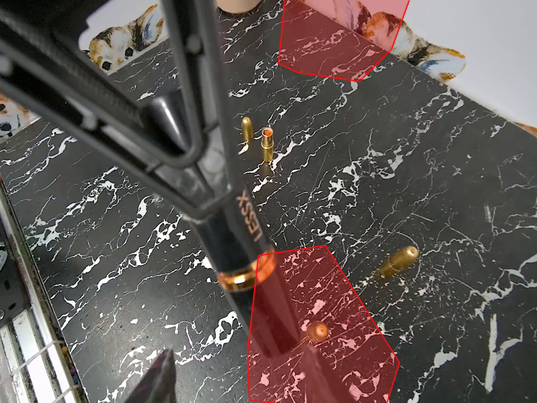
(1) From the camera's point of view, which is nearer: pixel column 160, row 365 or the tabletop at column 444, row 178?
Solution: pixel column 160, row 365
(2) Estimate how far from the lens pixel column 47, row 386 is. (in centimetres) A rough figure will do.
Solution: 29
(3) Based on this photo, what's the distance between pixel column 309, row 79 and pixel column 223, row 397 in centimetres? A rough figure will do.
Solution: 50
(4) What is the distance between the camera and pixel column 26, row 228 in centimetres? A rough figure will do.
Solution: 39
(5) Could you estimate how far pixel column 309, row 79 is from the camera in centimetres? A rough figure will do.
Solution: 52
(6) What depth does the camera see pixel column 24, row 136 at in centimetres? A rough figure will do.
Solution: 47
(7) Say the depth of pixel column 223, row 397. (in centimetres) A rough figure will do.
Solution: 29
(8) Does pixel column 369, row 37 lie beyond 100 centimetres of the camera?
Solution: No
